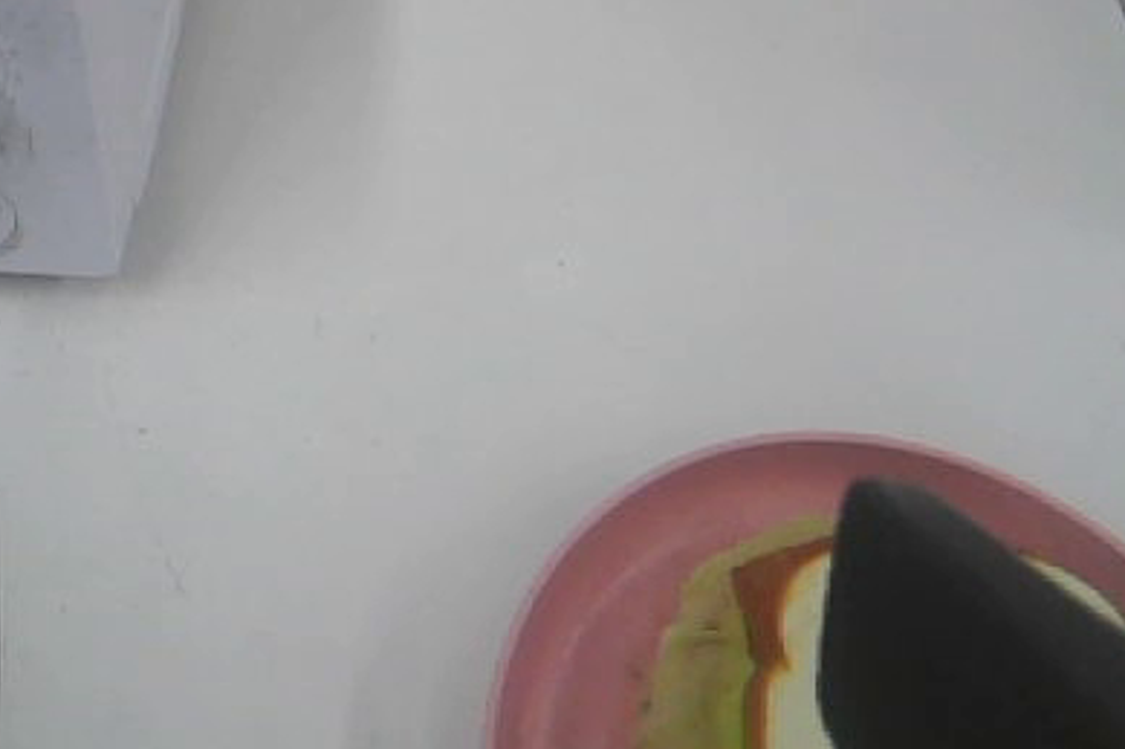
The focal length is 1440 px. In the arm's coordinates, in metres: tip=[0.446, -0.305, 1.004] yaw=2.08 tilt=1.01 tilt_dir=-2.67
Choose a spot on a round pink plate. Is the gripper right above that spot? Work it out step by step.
Round pink plate: pixel (548, 733)
Going straight down, the gripper lands: below the image
Gap right in the image ≈ 0.056 m
Gap up in the image ≈ 0.073 m
Image right, in the arm's axes = (cos(yaw), sin(yaw)) = (cos(2.08), sin(2.08)) = (-0.487, 0.873)
Image up, in the arm's axes = (-sin(yaw), cos(yaw)) = (-0.873, -0.487)
Move = gap right × image right + gap up × image up = 0.056 × (-0.487, 0.873) + 0.073 × (-0.873, -0.487) = (-0.091, 0.013) m
New position = tip + move = (0.446, -0.305) + (-0.091, 0.013) = (0.355, -0.292) m
Distance to move = √((-0.091)² + 0.013²) = 0.092 m
Lined up (within 0.02 m)? 0.092 ≥ 0.02, so no
